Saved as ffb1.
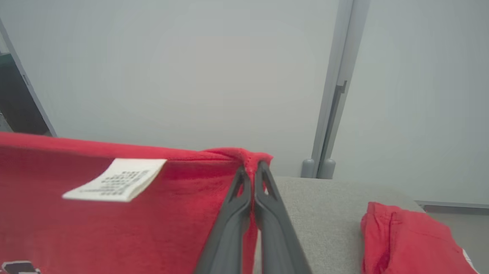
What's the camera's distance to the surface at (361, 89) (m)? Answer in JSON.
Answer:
{"answer_m": 0.582}
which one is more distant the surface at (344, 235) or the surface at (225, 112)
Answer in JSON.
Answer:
{"answer": "surface at (225, 112)"}
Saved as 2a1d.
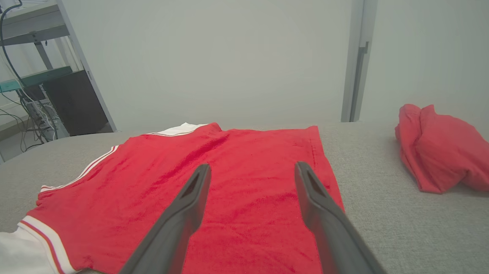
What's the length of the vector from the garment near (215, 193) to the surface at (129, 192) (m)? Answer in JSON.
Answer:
{"answer_m": 0.127}
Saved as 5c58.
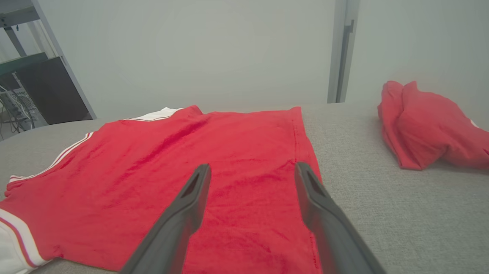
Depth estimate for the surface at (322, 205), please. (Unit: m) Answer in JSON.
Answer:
{"answer_m": 0.076}
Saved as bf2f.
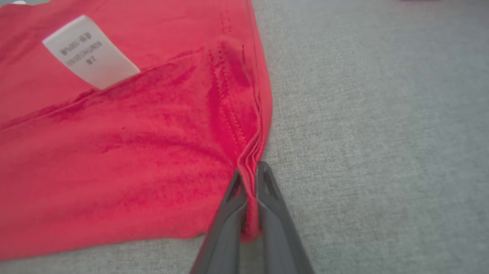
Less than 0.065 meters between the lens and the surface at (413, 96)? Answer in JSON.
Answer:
{"answer": false}
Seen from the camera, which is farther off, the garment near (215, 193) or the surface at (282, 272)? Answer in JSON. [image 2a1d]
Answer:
{"answer": "garment near (215, 193)"}
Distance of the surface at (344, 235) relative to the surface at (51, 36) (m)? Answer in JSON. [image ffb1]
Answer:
{"answer_m": 0.910}
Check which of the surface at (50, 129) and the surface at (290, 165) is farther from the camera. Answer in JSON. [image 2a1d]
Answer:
{"answer": "surface at (50, 129)"}
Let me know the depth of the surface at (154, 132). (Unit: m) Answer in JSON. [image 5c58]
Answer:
{"answer_m": 0.385}
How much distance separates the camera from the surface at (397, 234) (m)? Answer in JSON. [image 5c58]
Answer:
{"answer_m": 0.179}
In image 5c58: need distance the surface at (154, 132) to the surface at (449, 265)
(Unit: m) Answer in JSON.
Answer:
{"answer_m": 0.420}
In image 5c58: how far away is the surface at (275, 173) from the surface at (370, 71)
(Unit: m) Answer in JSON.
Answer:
{"answer_m": 0.635}
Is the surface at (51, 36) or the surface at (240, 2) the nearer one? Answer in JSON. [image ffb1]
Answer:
{"answer": "surface at (240, 2)"}
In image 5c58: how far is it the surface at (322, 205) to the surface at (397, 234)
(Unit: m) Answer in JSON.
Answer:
{"answer_m": 0.164}
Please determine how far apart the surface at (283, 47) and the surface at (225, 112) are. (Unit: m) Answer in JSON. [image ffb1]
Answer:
{"answer_m": 0.251}
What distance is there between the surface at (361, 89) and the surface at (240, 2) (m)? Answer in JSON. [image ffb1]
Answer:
{"answer_m": 0.393}
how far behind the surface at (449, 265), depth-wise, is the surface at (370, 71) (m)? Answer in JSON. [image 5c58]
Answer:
{"answer_m": 0.539}
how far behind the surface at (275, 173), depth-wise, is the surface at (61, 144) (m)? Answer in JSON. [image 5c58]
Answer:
{"answer_m": 0.164}
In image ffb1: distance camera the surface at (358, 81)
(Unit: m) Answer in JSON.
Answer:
{"answer_m": 0.574}
